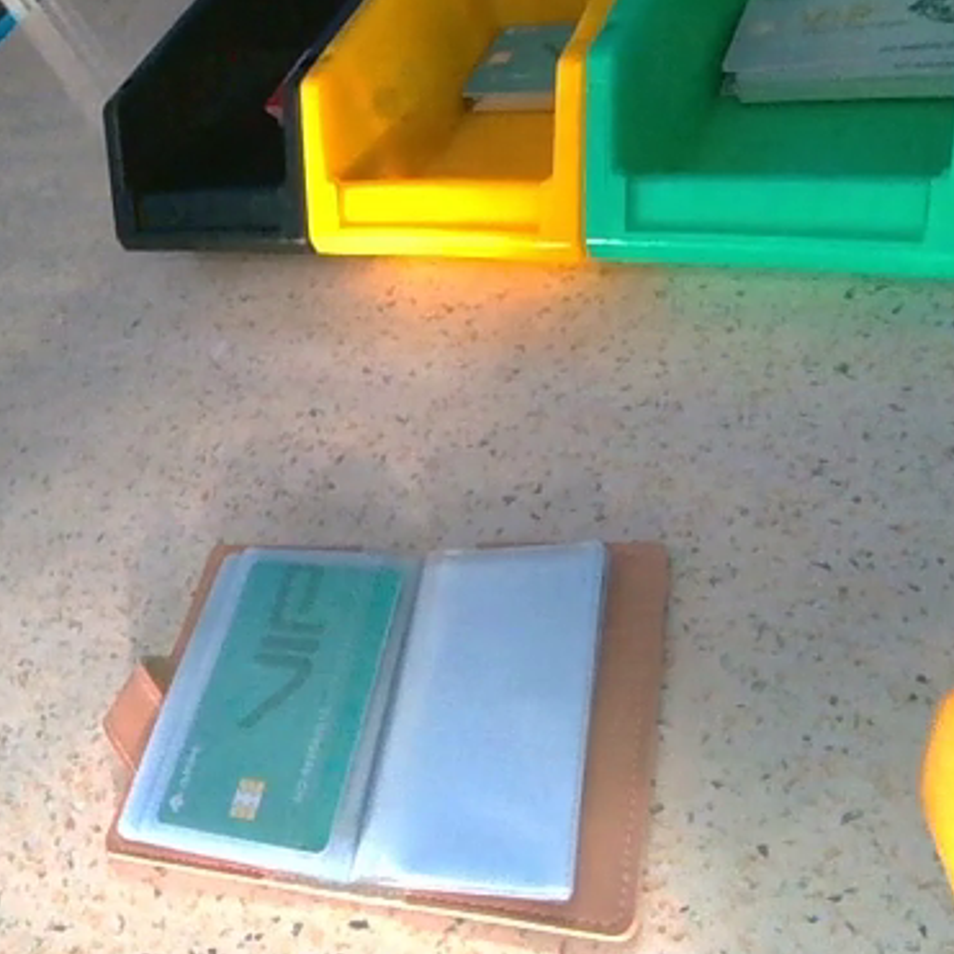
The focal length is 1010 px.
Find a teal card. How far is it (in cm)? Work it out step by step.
Location: (266, 757)
Opposite edges: (242, 838), (322, 564)
Size in pixels = sqrt((322 - 242)**2 + (838 - 564)**2) = 285 px
True size ~ 8.4 cm
Depth = focal length * true size / size in pixels = 1010 * 8.4 / 285 = 29.8 cm
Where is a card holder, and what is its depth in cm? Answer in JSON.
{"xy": [597, 911], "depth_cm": 23.1}
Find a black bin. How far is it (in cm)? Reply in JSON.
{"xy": [204, 165], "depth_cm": 50.1}
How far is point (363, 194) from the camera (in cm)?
39.0
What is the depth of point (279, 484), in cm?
37.3
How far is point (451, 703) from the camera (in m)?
0.276
